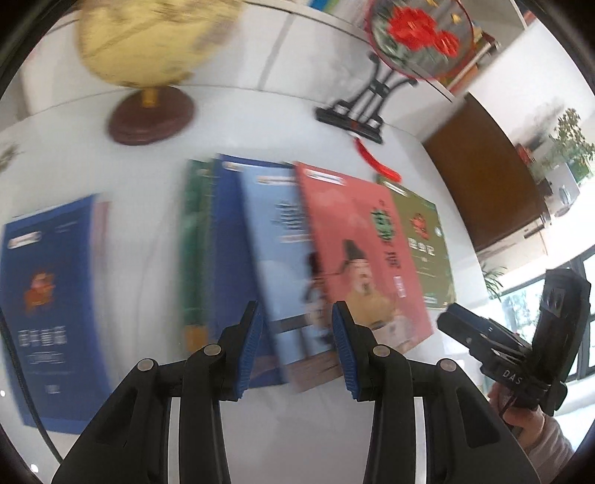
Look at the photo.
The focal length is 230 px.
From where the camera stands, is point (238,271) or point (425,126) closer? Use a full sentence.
Of point (238,271) and point (425,126), the one in front from the camera's view is point (238,271).
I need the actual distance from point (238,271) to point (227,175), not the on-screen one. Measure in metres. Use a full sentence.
The actual distance between point (238,271) and point (227,175) is close to 0.101 m.
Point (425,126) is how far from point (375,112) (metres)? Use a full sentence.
A straight line from point (375,112) to point (425,126) would be 0.286 m long.
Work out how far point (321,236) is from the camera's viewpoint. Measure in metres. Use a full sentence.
Point (321,236) has a depth from the camera of 0.213 m.
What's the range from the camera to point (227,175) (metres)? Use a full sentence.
The distance between the camera and point (227,175) comes out to 0.212 m.
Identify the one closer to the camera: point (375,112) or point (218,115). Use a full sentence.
Comparing how far point (375,112) and point (218,115) are from the camera, the nearer is point (218,115).
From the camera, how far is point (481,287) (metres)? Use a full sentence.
The z-distance from the camera to point (481,287) is 0.395 m.
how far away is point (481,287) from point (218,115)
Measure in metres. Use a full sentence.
The estimated distance from point (481,287) to point (218,115) is 0.630 m.
